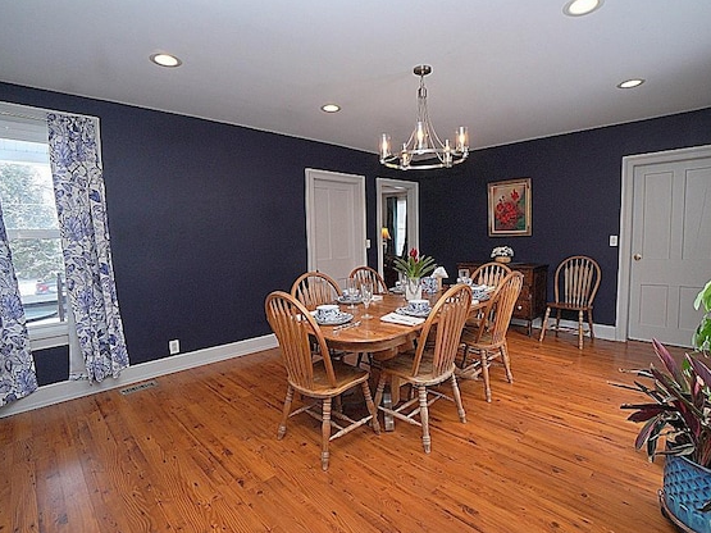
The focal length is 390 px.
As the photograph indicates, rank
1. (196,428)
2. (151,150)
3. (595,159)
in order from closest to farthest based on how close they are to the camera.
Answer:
(196,428) < (151,150) < (595,159)

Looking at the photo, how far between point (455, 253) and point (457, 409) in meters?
3.45

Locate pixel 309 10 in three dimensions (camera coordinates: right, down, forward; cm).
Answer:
(-22, -125, 194)

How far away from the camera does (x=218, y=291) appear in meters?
4.07

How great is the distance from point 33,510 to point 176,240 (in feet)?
7.53

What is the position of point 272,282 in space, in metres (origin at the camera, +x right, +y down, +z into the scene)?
(-0.93, 0.18, 4.48)

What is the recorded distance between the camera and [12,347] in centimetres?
290

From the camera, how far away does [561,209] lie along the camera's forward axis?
461 centimetres

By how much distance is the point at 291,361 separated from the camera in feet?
7.42

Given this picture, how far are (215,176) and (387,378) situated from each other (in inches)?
106

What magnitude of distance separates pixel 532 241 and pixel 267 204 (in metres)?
3.29

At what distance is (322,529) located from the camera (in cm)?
172

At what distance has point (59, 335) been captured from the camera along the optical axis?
320 cm

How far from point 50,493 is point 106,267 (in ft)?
5.72

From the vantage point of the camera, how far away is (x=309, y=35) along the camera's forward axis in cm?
218

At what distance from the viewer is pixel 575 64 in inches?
100

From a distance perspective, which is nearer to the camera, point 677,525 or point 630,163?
point 677,525

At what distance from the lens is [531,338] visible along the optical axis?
4413 millimetres

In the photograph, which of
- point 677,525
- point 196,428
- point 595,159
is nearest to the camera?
point 677,525

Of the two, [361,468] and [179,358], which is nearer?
[361,468]

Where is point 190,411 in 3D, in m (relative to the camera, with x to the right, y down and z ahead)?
(-1.19, 1.06, 2.91)

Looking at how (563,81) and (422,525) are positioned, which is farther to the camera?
(563,81)

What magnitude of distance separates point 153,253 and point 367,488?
2.80m
